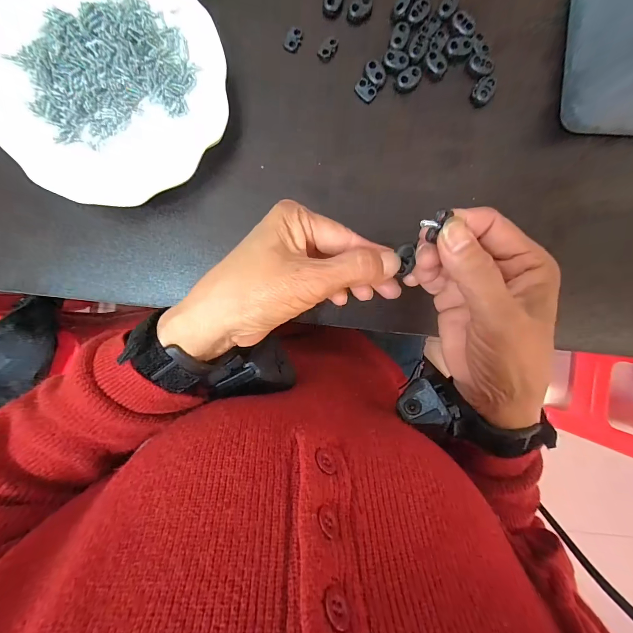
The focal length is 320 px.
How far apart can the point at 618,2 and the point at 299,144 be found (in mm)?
228

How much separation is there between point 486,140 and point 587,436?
1115 millimetres

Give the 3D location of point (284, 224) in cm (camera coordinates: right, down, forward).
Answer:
(-1.8, -5.1, 17.8)

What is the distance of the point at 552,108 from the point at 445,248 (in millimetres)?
227

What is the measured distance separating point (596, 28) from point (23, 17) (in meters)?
0.419

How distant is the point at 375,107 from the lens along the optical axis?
266mm

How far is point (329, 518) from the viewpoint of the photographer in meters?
0.137

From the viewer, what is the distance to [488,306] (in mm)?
159

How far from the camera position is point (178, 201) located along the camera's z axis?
27.5 cm

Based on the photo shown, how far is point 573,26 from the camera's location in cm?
25.1

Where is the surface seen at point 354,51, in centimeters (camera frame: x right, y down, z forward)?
(3.2, -22.0, 26.3)

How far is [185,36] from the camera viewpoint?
0.247 m

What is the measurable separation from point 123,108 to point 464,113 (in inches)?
11.13

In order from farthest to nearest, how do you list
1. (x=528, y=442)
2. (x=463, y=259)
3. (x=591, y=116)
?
(x=591, y=116) > (x=528, y=442) > (x=463, y=259)

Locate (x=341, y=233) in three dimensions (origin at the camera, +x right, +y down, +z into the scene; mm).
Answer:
(15, -49, 188)

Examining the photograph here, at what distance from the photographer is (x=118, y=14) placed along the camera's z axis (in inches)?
9.62

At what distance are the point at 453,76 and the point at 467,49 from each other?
2.1 centimetres

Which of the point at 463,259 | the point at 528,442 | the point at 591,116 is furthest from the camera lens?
the point at 591,116

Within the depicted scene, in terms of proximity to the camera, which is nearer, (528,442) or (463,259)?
(463,259)

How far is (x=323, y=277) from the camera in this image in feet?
0.546

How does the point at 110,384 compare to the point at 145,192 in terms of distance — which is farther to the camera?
the point at 145,192

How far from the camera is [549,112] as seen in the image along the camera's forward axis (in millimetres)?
274

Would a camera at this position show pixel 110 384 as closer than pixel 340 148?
Yes
